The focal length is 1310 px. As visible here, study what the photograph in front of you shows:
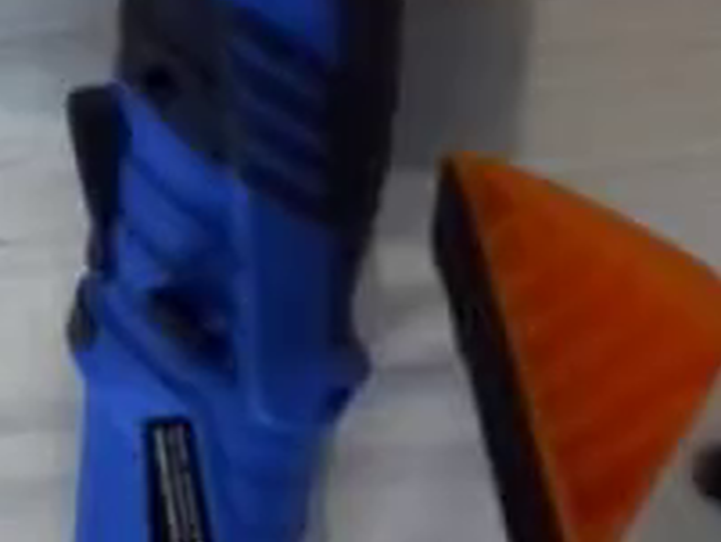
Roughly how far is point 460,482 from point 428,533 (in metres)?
0.016

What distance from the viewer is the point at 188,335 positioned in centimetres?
23.0

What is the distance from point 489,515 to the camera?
0.995 feet

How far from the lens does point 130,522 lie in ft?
0.827

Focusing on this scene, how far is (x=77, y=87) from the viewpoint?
8.89 inches

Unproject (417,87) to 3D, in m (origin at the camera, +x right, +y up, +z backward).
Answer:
(0.010, 0.034, -0.249)

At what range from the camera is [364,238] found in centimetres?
23.4

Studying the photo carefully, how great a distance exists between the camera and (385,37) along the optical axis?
0.709 ft

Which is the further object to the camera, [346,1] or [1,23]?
[1,23]

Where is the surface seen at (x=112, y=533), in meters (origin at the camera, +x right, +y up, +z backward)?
(-0.048, -0.051, -0.256)

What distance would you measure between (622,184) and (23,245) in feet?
0.392

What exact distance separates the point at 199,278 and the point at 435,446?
0.290 ft

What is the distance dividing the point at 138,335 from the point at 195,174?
0.111ft

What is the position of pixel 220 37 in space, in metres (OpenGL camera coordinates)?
(-0.022, 0.037, -0.205)

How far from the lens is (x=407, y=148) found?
256 mm

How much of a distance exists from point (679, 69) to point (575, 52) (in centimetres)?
1.9

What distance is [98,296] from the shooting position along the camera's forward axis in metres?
0.234

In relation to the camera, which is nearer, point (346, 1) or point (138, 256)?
point (346, 1)

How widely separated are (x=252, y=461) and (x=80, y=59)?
0.082m

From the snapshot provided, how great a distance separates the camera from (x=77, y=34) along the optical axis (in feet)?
0.796
